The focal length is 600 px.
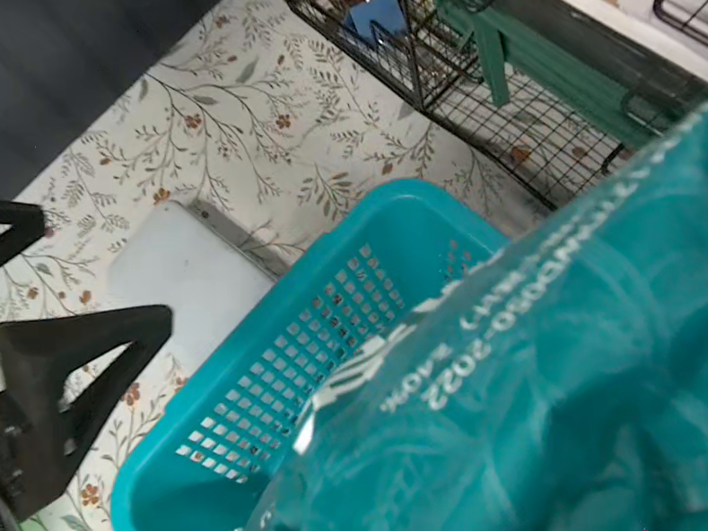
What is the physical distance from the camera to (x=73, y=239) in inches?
21.51

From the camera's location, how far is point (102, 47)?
1.978 ft

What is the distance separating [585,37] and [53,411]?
1.050ft

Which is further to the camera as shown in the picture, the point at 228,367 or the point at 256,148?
the point at 256,148

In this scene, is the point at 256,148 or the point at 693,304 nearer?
the point at 693,304

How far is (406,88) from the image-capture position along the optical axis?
51.0cm

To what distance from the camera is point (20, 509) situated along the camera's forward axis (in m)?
0.20

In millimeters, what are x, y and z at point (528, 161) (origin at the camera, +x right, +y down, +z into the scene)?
(129, -72, 463)

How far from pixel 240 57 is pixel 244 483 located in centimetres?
36.3

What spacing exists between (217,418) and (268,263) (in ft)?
0.51

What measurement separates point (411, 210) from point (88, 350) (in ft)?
0.68

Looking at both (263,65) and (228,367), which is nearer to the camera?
(228,367)

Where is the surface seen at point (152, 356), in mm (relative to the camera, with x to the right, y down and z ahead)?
(-85, 36, 247)

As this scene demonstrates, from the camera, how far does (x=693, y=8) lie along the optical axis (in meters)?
0.25

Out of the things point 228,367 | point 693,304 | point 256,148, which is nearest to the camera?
point 693,304

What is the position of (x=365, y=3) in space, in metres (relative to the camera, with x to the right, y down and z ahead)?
(0.008, -0.198, 0.500)

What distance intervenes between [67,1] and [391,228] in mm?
401

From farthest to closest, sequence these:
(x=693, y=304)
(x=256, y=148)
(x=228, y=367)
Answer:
(x=256, y=148) → (x=228, y=367) → (x=693, y=304)

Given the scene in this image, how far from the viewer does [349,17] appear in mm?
506

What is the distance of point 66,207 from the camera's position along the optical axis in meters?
0.56

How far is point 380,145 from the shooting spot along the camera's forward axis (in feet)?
1.64

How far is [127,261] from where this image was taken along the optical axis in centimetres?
48.9

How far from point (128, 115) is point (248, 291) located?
24.4 cm
